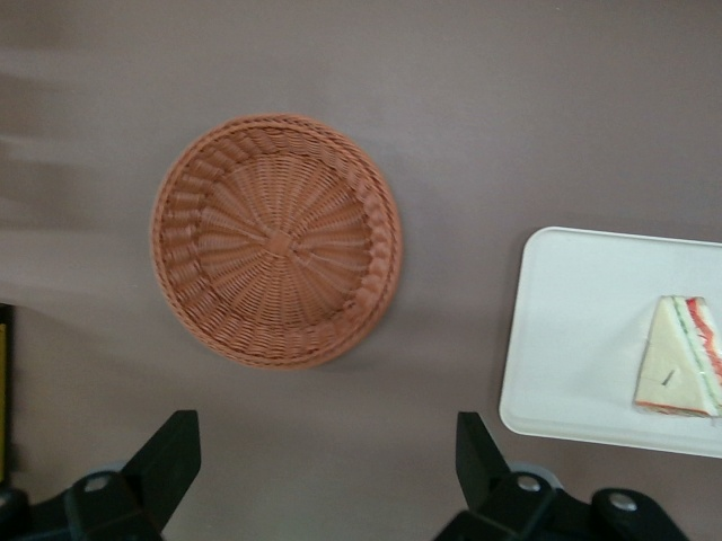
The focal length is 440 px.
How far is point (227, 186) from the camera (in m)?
0.536
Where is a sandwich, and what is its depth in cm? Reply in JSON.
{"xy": [680, 358], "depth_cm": 49.0}
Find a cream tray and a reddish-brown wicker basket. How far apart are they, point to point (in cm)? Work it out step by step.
Cream tray: pixel (574, 337), depth ≈ 54.6 cm
Reddish-brown wicker basket: pixel (275, 238), depth ≈ 54.0 cm
Difference across the image ≈ 39.3 cm
Depth difference = 54.6 − 54.0 = 0.6 cm
Total distance = √(difference across the image² + depth difference²) = √(39.3² + 0.6²) = 39.3 cm
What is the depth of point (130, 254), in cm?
57.2
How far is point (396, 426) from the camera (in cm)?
58.1
